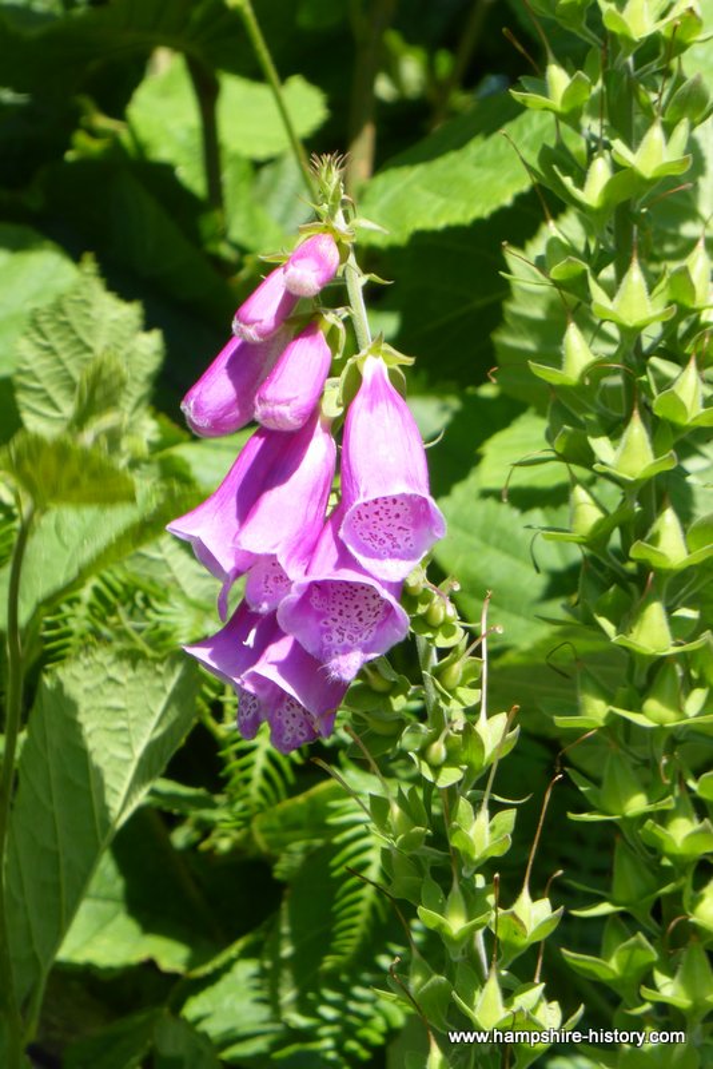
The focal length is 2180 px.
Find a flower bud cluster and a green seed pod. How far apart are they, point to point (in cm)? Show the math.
Flower bud cluster: pixel (293, 515), depth ≈ 47.6 cm
Green seed pod: pixel (664, 696), depth ≈ 46.4 cm
Gap across the image ≈ 8.8 cm
Depth gap = 47.6 - 46.4 = 1.2 cm
Total distance = √(gap across the image² + depth gap²) = √(8.8² + 1.2²) = 8.9 cm
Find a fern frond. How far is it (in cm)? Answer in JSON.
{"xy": [354, 883], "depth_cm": 63.7}
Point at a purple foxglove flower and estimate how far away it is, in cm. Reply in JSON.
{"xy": [385, 480], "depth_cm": 46.4}
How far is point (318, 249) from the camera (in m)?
0.459
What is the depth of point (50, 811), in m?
0.604
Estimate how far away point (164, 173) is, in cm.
87.3
